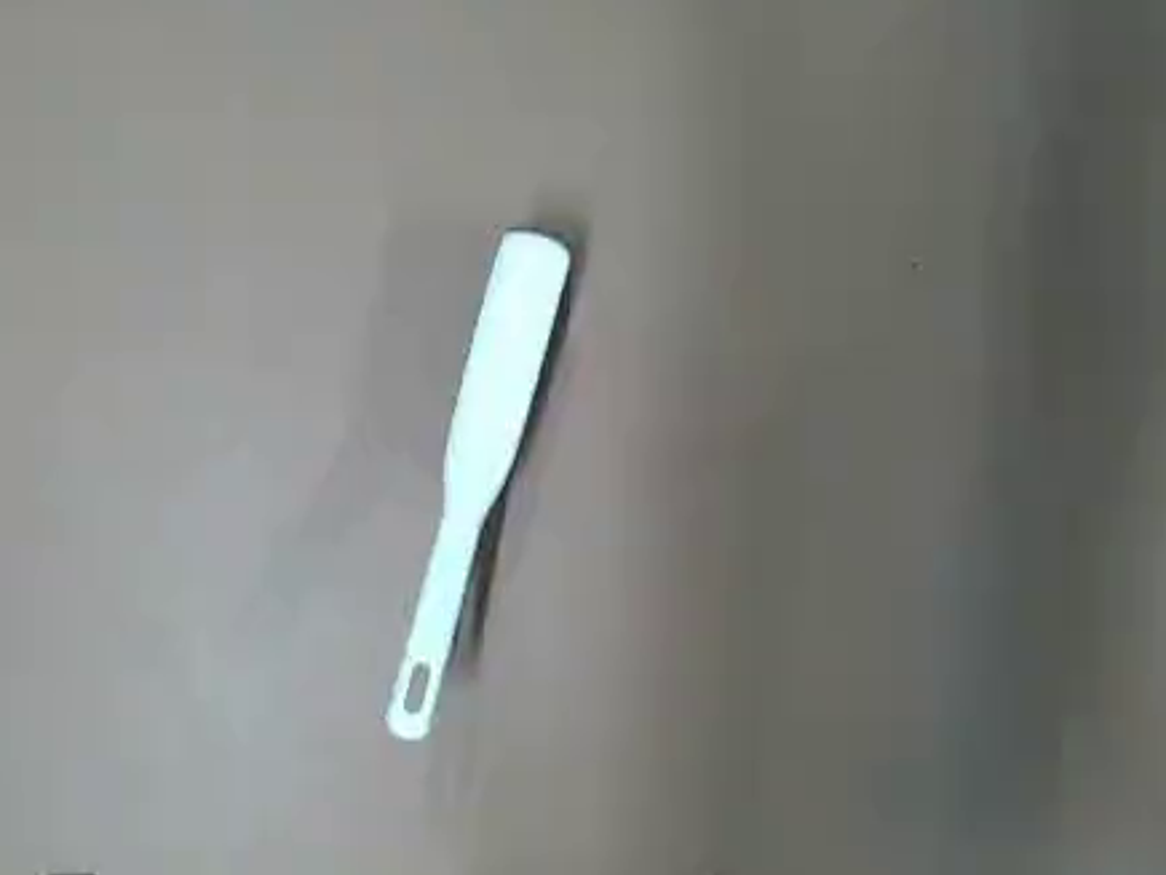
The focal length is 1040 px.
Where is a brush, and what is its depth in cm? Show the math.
Pixel: (493, 410)
Edges: (407, 740), (539, 232)
Apparent size = sqrt((539 - 407)^2 + (740 - 232)^2) = 525 px
Physical size: about 27.8 cm
Depth = focal length * physical size / apparent size = 1040 * 27.8 / 525 = 55.1 cm
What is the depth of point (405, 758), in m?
0.639
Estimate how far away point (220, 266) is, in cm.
59.6
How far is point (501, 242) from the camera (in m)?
0.558
